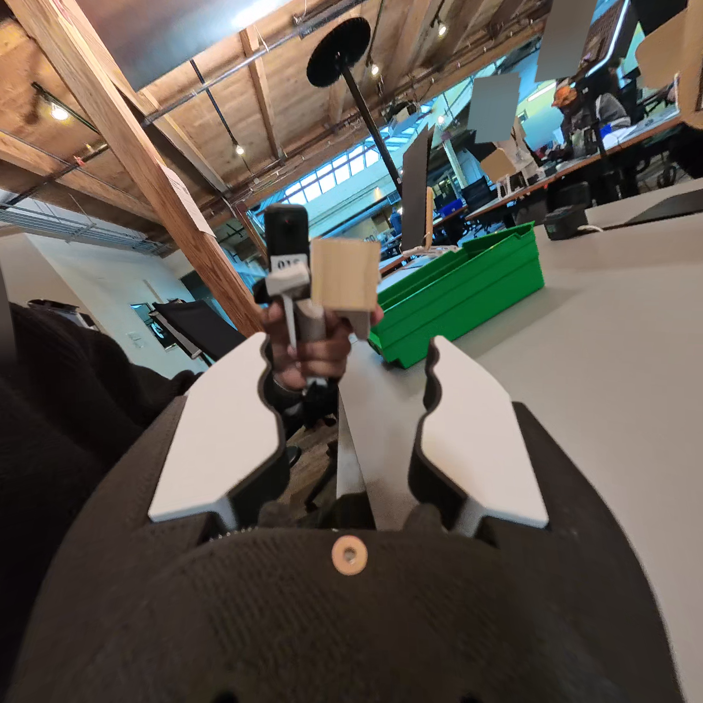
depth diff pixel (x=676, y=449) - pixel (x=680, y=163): -131 cm
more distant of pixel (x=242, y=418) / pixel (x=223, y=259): Pixel (x=223, y=259)
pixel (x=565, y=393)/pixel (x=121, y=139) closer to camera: Pixel (x=565, y=393)
